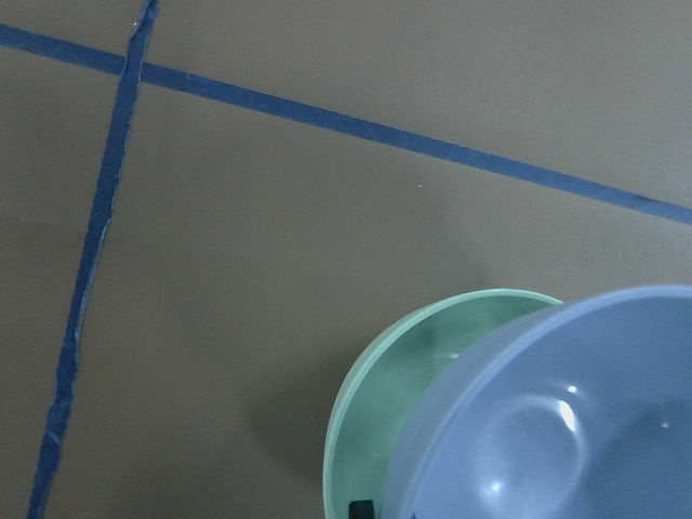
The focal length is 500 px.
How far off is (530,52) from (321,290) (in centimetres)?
17.9

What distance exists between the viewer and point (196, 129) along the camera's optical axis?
24.5 centimetres

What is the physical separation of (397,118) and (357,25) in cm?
5.2

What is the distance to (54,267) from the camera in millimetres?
231

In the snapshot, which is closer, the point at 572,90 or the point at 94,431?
the point at 94,431

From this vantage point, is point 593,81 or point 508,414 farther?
point 593,81

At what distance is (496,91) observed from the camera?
0.279 metres

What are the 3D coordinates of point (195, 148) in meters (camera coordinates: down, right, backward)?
(-0.055, -0.074, -0.245)

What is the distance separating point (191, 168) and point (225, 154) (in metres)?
0.018

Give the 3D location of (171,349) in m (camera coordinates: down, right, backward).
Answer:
(0.042, -0.084, -0.242)

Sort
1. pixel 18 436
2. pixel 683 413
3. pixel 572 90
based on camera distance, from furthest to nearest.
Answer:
1. pixel 572 90
2. pixel 18 436
3. pixel 683 413

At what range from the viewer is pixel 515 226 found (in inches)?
11.10

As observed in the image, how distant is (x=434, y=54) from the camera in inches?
10.67

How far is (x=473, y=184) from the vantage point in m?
0.276

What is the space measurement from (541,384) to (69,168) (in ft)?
0.754

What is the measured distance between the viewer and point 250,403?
0.250 metres

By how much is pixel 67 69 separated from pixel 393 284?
0.615 feet

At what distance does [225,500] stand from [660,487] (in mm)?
193

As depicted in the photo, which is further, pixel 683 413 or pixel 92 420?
pixel 92 420

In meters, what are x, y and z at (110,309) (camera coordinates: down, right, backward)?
(0.022, -0.111, -0.236)

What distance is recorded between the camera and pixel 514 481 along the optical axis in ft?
0.682

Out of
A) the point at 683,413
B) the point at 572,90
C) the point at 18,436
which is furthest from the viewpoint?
the point at 572,90

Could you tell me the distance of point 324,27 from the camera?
25.8 centimetres
